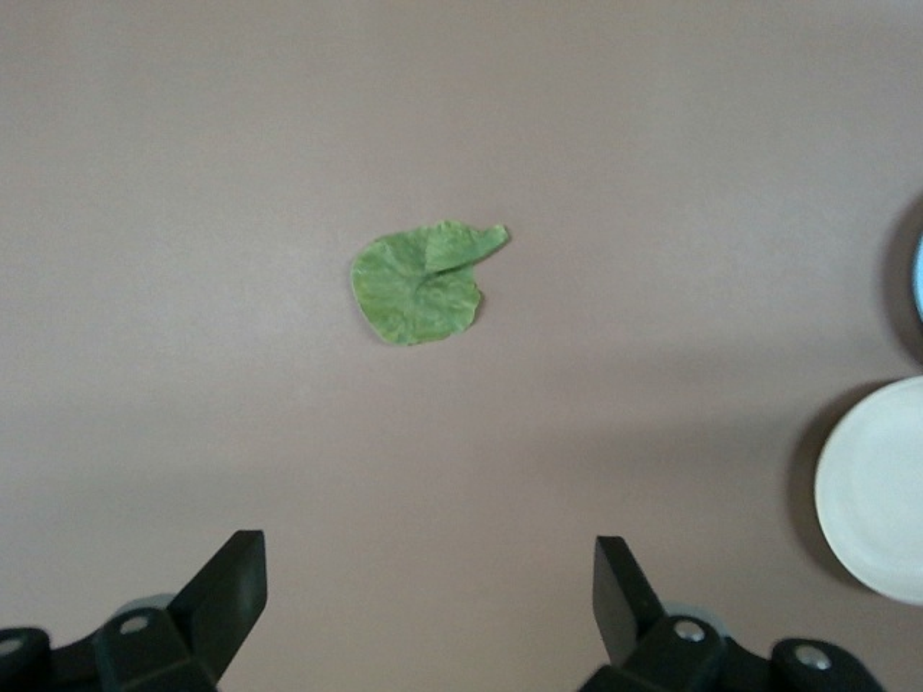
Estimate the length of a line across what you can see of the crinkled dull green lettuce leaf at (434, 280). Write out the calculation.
Actual size ≈ 10.0 cm
Edge pixels: (422, 227), (448, 334)
Apparent size = √((448 − 422)² + (334 − 227)²) = 110 px
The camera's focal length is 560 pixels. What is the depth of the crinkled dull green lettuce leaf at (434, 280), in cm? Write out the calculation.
Distance = focal length × actual size ÷ apparent size = 560 × 10.0 ÷ 110 = 50.9 cm
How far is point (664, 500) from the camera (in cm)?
51.1
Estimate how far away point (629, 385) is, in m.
0.506
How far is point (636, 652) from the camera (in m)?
0.101
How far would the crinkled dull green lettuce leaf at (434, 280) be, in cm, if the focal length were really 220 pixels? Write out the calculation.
Distance = focal length × actual size ÷ apparent size = 220 × 10.0 ÷ 110 = 20.0 cm
